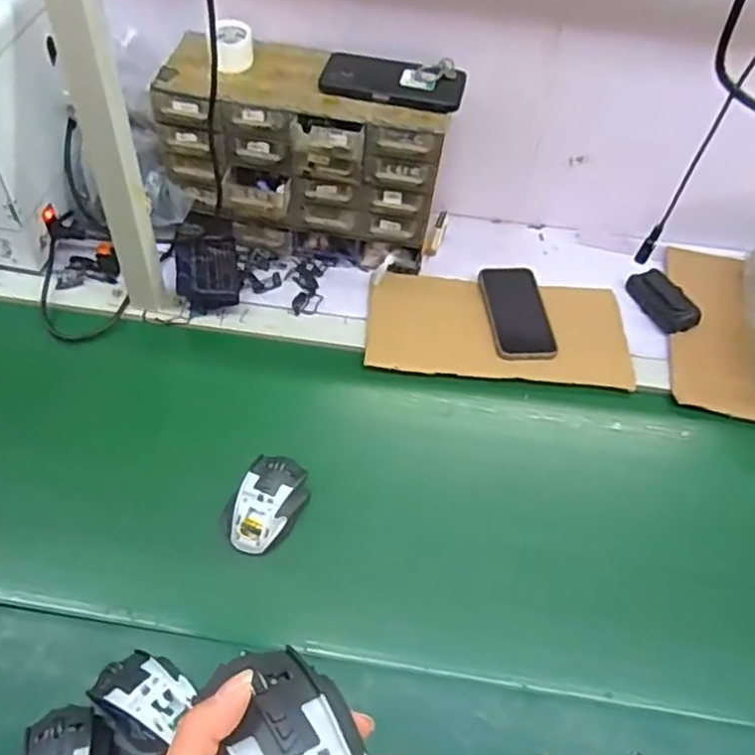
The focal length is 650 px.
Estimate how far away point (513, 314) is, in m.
0.858
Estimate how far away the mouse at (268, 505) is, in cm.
70.0
